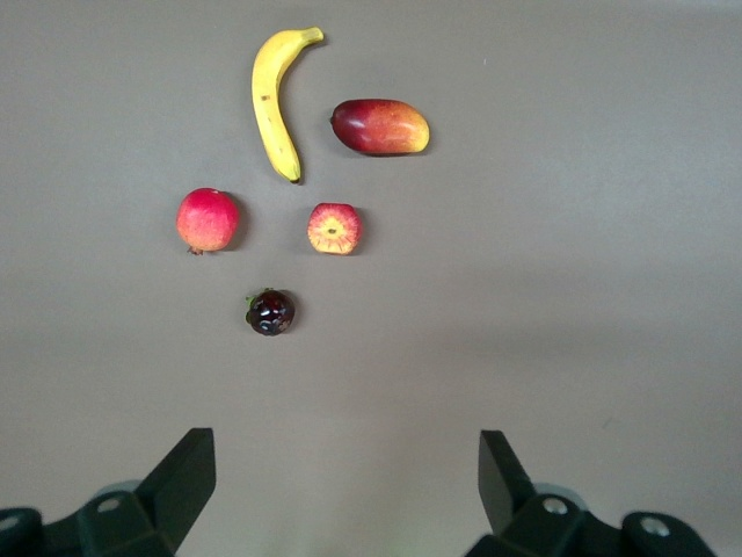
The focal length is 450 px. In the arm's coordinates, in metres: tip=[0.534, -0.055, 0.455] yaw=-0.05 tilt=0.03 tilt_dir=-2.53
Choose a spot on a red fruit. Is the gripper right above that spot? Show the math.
Red fruit: at (206, 219)
Where the gripper would land: (375, 293)
Error right in the image ≈ -0.201 m
Error up in the image ≈ 0.101 m
Image right, in the arm's axes = (cos(yaw), sin(yaw)) = (cos(-0.05), sin(-0.05)) = (0.999, -0.050)
Image up, in the arm's axes = (-sin(yaw), cos(yaw)) = (0.050, 0.999)
Move = error right × image right + error up × image up = -0.201 × (0.999, -0.050) + 0.101 × (0.050, 0.999) = (-0.196, 0.111) m
Goal = tip + move = (0.534, -0.055) + (-0.196, 0.111) = (0.338, 0.056) m
Distance to move = √((-0.196)² + 0.111²) = 0.225 m
Lined up (within 0.02 m)? 0.225 ≥ 0.02, so no
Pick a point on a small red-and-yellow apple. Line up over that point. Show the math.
Small red-and-yellow apple: at (333, 229)
Where the gripper would land: (375, 293)
Error right in the image ≈ -0.047 m
Error up in the image ≈ 0.088 m
Image right, in the arm's axes = (cos(yaw), sin(yaw)) = (cos(-0.05), sin(-0.05)) = (0.999, -0.050)
Image up, in the arm's axes = (-sin(yaw), cos(yaw)) = (0.050, 0.999)
Move = error right × image right + error up × image up = -0.047 × (0.999, -0.050) + 0.088 × (0.050, 0.999) = (-0.043, 0.090) m
Goal = tip + move = (0.534, -0.055) + (-0.043, 0.090) = (0.491, 0.035) m
Distance to move = √((-0.043)² + 0.090²) = 0.100 m
Lined up before moving (within 0.02 m)? 0.100 ≥ 0.02, so no
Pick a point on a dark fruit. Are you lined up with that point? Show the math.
Dark fruit: at (271, 310)
Where the gripper would land: (375, 293)
Error right in the image ≈ -0.131 m
Error up in the image ≈ -0.015 m
Image right, in the arm's axes = (cos(yaw), sin(yaw)) = (cos(-0.05), sin(-0.05)) = (0.999, -0.050)
Image up, in the arm's axes = (-sin(yaw), cos(yaw)) = (0.050, 0.999)
Move = error right × image right + error up × image up = -0.131 × (0.999, -0.050) + (-0.015) × (0.050, 0.999) = (-0.132, -0.008) m
Goal = tip + move = (0.534, -0.055) + (-0.132, -0.008) = (0.402, -0.063) m
Distance to move = √((-0.132)² + (-0.008)²) = 0.132 m
Lined up (within 0.02 m)? 0.132 ≥ 0.02, so no
